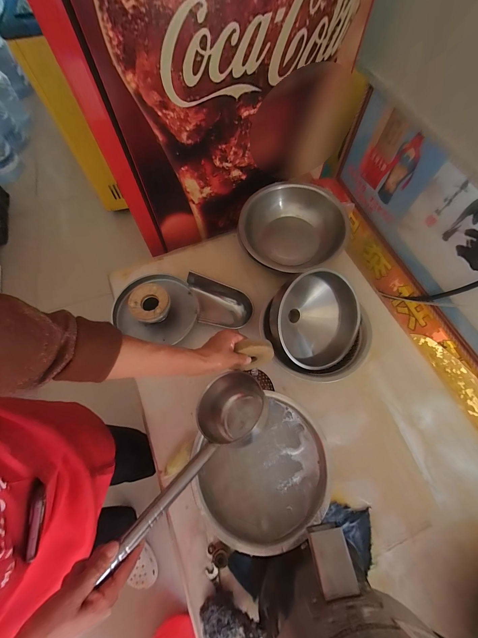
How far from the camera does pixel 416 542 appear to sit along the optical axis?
583 mm

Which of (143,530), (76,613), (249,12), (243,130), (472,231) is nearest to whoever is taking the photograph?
(76,613)

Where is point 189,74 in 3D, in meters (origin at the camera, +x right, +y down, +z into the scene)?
(-0.106, -0.522, 0.555)

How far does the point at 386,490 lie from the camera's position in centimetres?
61.8

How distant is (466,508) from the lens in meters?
0.61

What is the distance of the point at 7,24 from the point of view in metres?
0.89

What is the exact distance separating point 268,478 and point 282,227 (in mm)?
722

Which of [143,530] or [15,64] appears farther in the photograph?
[15,64]

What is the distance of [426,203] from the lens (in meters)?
0.66

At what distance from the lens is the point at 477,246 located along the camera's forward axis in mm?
574

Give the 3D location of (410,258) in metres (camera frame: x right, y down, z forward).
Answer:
(0.503, -0.179, 0.764)

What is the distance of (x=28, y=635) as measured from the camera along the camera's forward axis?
0.27 meters

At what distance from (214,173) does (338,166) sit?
46.4 cm

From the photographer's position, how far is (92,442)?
2.057 ft

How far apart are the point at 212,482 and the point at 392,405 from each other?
50.9 cm

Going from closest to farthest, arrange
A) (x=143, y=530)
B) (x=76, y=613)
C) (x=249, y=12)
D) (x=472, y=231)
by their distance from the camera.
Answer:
(x=76, y=613), (x=143, y=530), (x=249, y=12), (x=472, y=231)

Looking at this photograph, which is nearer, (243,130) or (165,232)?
(243,130)

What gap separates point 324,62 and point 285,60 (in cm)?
11.2

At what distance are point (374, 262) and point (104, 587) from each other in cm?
101.6

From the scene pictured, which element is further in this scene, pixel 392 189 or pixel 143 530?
pixel 392 189

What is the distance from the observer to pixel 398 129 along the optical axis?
671 mm

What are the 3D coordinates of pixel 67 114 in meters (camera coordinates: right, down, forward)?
(-0.749, -0.893, 1.135)

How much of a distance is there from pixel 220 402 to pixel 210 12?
0.74 meters
